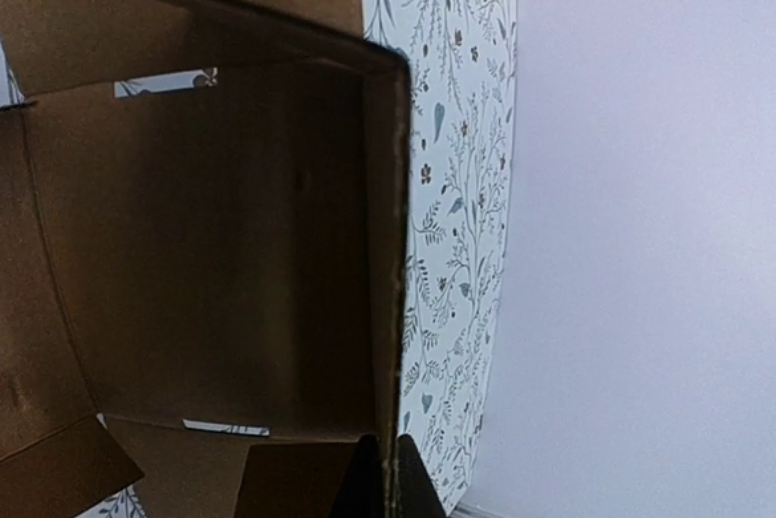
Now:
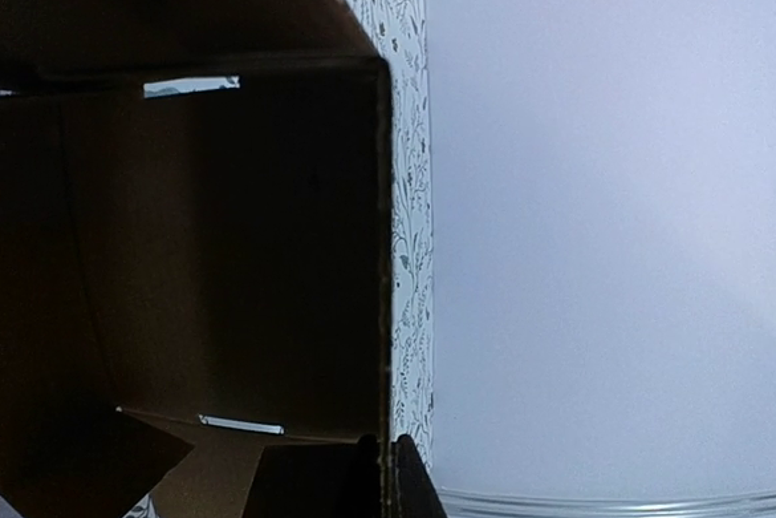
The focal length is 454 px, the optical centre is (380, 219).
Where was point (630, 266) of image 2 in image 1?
[707, 319]
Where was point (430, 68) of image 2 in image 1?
[518, 75]
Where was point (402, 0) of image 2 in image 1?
[488, 2]
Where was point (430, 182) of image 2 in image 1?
[507, 201]
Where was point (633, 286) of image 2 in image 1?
[707, 340]
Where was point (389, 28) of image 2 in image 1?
[467, 36]
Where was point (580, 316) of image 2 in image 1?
[645, 363]
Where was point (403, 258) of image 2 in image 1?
[464, 286]
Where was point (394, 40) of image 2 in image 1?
[474, 49]
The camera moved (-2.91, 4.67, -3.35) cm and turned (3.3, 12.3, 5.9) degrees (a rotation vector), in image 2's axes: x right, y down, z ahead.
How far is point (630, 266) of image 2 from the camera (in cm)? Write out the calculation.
Same point in image 1: (707, 319)
Lens distortion: too large to triangulate
Estimated depth ≈ 52.1 cm
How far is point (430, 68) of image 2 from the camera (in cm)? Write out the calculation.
Same point in image 1: (518, 75)
Lens distortion: too large to triangulate
Estimated depth ≈ 57.7 cm
